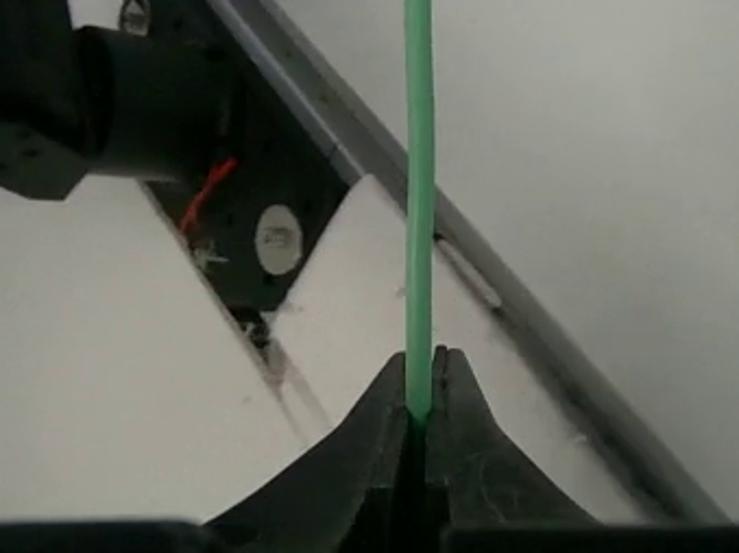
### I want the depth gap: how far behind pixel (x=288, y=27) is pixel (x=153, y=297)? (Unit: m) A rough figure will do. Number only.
0.08

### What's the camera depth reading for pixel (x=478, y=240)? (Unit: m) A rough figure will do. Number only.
0.29

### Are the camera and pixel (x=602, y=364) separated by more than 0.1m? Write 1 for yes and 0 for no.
1

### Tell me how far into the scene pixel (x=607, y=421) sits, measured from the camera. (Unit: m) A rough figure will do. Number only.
0.26

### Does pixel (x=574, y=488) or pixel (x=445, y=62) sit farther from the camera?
pixel (x=445, y=62)

